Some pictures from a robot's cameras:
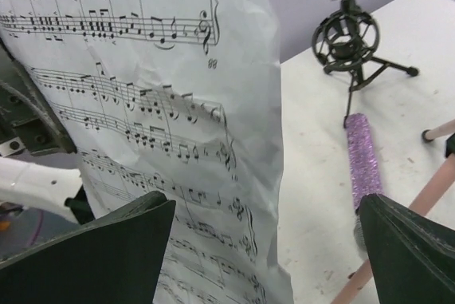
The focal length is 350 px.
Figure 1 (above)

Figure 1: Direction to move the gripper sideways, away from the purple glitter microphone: left.
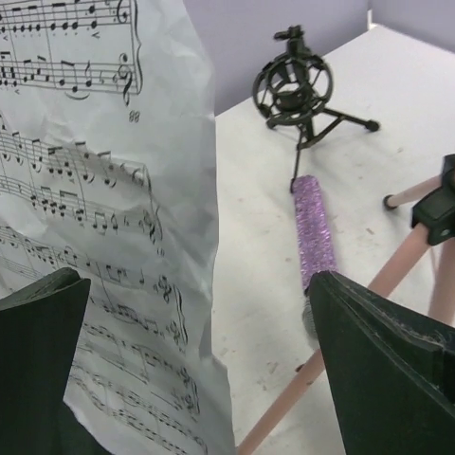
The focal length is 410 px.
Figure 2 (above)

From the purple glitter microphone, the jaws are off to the left as seen in the photo.
